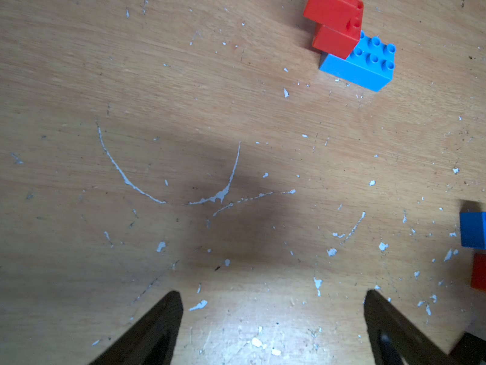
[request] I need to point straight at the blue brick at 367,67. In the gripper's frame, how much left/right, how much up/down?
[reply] Shift 8.8 cm to the right and 9.2 cm up.
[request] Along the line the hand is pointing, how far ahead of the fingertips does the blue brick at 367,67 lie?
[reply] 14.1 cm or so.
